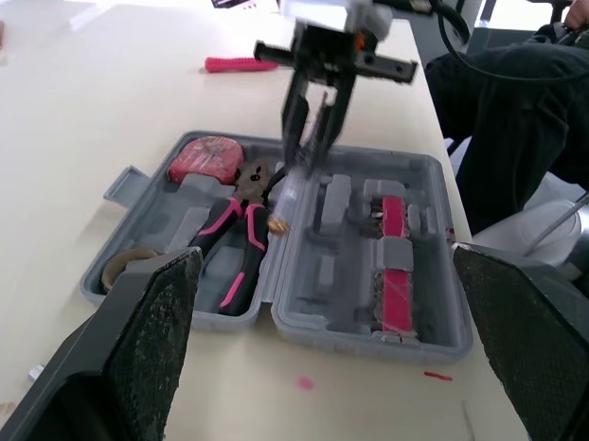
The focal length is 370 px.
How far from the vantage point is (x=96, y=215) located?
0.314 meters

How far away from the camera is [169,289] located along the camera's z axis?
7.8 centimetres

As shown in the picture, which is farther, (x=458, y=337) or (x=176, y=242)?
(x=176, y=242)

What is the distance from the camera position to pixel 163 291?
0.075m

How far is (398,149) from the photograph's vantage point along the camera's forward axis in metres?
0.370

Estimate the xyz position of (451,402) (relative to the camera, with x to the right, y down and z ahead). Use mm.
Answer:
(86, 100, 205)

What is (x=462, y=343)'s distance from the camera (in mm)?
206

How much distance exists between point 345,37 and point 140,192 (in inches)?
7.39

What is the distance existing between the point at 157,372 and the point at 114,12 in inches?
32.57

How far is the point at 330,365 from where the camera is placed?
0.220 m

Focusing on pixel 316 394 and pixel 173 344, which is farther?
pixel 316 394

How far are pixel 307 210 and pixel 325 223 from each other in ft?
0.056

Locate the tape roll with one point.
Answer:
(116,264)

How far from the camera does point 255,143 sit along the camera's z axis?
0.343 m

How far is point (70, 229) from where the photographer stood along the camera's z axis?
30.2cm

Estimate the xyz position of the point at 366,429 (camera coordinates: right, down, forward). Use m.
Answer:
(0.038, 0.110, 0.197)

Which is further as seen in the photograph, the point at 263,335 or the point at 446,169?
the point at 446,169

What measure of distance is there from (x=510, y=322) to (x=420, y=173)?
10.49 inches
